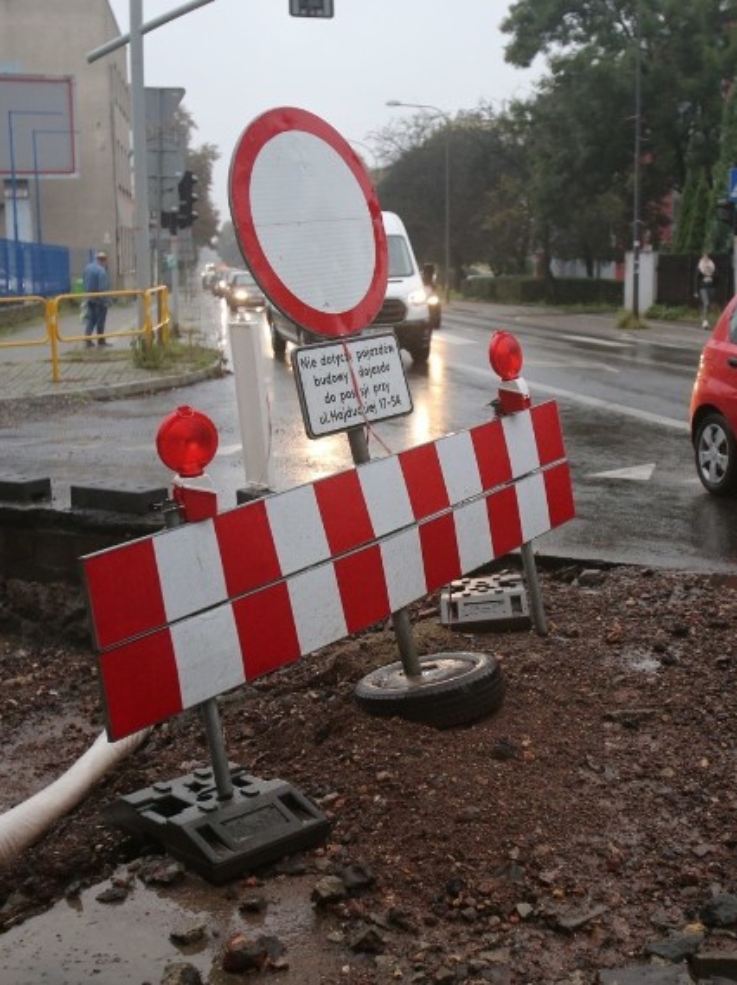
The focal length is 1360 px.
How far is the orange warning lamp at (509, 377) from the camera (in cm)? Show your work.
Endpoints: (499, 329), (513, 413)
Actual size ≈ 34.1 cm
Apparent size = sqrt((513 - 499)^2 + (413 - 329)^2) = 85 px
Distance = focal length * actual size / apparent size = 1360 * 34.1 / 85 = 545.6 cm
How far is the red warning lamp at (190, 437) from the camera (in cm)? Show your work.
Endpoints: (186, 405), (186, 478)
Actual size ≈ 20.2 cm
Apparent size = 478 - 405 = 73 px
Distance = focal length * actual size / apparent size = 1360 * 20.2 / 73 = 376.3 cm
